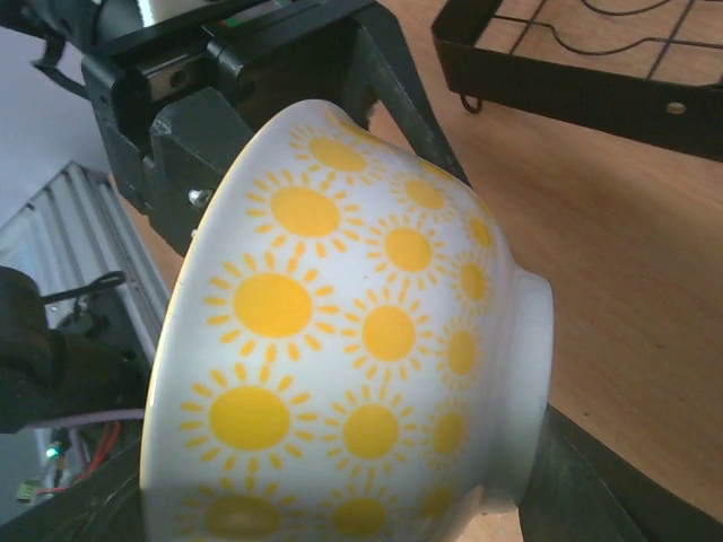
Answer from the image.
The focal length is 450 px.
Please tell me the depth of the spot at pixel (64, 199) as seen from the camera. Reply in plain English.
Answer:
I'd estimate 515 millimeters.
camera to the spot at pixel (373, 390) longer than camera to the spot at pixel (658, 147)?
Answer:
nope
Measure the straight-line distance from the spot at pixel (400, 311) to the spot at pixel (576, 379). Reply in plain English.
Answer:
Straight line: 212 millimeters.
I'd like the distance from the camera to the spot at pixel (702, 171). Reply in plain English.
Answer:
It's 256 millimeters away.
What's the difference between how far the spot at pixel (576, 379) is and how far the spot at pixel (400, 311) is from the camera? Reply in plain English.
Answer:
Approximately 171 millimeters.
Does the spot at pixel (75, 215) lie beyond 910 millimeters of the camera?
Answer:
nope
